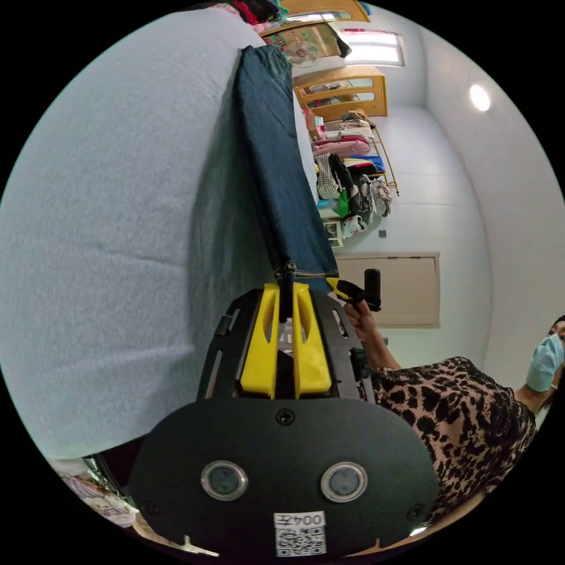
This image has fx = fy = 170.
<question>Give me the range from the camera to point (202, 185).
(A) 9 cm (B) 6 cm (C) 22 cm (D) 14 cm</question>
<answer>C</answer>
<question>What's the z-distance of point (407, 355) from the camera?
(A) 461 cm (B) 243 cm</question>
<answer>B</answer>
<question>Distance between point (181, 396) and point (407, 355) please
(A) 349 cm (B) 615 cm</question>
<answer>A</answer>
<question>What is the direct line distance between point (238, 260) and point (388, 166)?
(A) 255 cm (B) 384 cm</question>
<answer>B</answer>
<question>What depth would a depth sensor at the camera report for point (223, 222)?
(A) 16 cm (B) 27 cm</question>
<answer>B</answer>
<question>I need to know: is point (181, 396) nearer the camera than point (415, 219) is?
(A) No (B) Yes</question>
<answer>B</answer>
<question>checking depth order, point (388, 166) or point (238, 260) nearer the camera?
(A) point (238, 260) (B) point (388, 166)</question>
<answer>A</answer>
